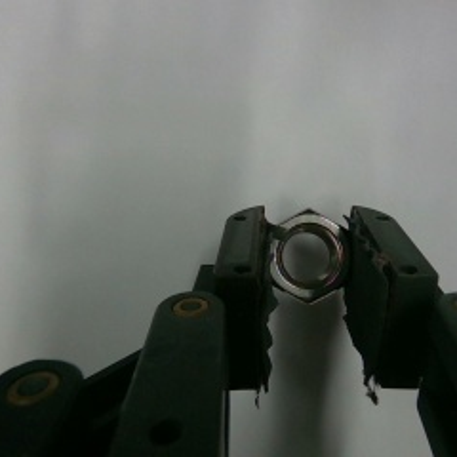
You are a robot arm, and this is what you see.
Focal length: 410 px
The estimated width of the shiny metal hex nut is 2 centimetres.
